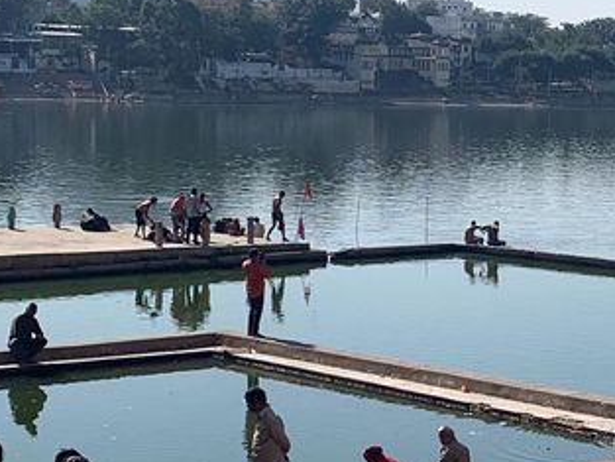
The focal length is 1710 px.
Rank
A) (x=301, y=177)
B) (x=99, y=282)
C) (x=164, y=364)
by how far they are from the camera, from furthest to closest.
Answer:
(x=301, y=177) > (x=99, y=282) > (x=164, y=364)

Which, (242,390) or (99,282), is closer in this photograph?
(242,390)

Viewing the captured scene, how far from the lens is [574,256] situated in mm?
37684

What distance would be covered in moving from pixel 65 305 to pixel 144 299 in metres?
1.68

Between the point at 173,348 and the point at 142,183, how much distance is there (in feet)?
139

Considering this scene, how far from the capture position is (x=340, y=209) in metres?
56.5

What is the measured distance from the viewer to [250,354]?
23621mm

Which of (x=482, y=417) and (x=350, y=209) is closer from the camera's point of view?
(x=482, y=417)

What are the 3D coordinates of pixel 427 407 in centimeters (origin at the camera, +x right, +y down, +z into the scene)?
(146, 215, 2080)

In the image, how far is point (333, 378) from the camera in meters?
22.2

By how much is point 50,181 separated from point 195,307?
37.8 metres

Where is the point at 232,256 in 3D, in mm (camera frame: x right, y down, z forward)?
(-1501, 515, 34432)

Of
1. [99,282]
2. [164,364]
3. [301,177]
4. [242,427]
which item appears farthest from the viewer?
[301,177]

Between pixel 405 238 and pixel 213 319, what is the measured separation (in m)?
18.0

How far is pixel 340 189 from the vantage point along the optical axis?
65.1m

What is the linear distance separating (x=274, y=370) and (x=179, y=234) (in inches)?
476

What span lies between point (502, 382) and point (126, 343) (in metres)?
5.51

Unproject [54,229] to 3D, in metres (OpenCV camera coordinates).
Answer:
(-5.50, -0.04, 37.26)

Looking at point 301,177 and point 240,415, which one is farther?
point 301,177

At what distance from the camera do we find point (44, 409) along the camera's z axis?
2047cm

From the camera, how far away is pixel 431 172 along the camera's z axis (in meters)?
77.8

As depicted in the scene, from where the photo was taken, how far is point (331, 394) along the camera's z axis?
21801 mm

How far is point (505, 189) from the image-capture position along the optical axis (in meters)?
69.2
